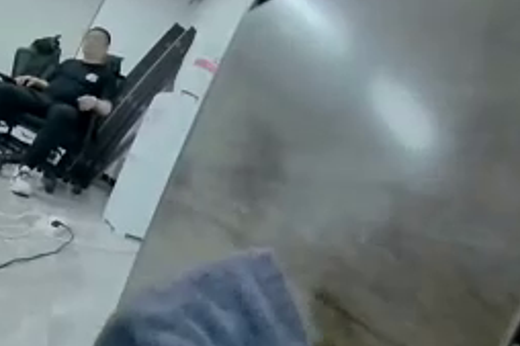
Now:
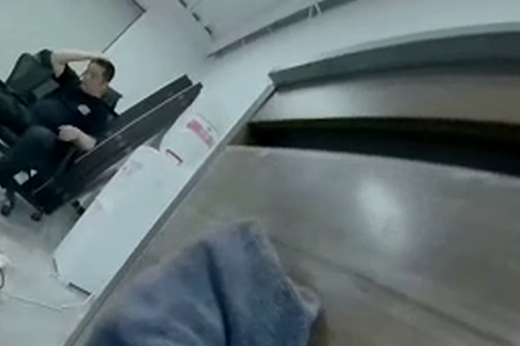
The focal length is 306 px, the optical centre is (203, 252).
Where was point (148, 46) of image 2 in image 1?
[131, 6]
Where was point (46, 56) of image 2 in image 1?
[42, 43]
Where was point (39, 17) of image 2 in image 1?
[20, 11]
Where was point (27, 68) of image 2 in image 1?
[26, 60]
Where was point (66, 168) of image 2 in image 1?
[92, 138]
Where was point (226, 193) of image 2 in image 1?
[257, 31]
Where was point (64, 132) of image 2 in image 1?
[82, 102]
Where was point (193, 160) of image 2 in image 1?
[208, 93]
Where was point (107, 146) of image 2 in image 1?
[122, 110]
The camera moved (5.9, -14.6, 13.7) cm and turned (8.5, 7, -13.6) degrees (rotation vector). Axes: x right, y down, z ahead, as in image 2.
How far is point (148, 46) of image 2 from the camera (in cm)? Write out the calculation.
In image 1: (131, 6)
Lens distortion: too large to triangulate
Depth by eye: about 318.1 cm
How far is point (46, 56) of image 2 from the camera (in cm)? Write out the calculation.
In image 1: (42, 43)
Lens distortion: too large to triangulate
Depth by eye: about 212.0 cm
